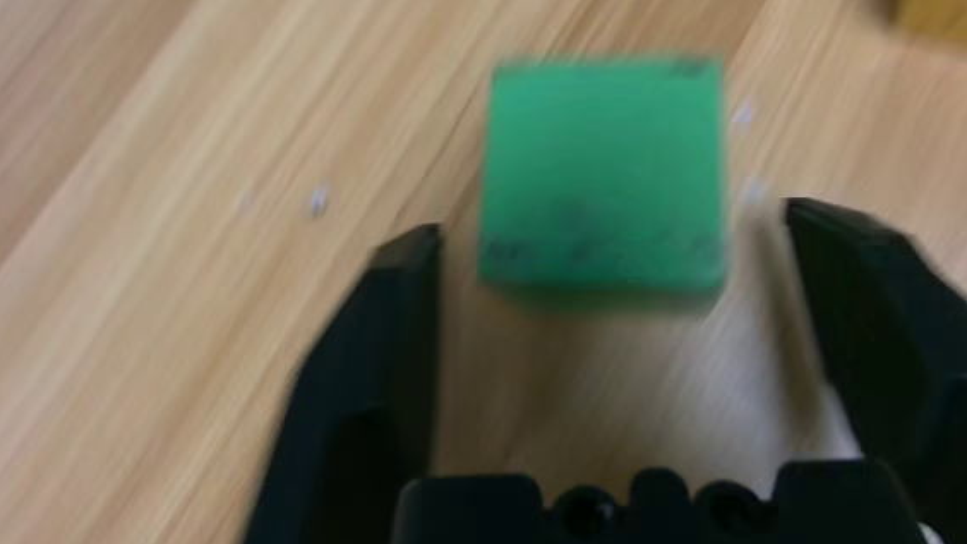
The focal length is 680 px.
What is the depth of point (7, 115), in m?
0.19
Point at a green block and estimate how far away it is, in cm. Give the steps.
Location: (602, 187)
Opposite edges: (484, 174), (722, 174)
Size in the image = 722 - 484 = 238 px
True size ≈ 4.1 cm
Depth = focal length * true size / size in the image = 680 * 4.1 / 238 = 11.7 cm
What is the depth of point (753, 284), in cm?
14.1
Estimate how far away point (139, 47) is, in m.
0.19
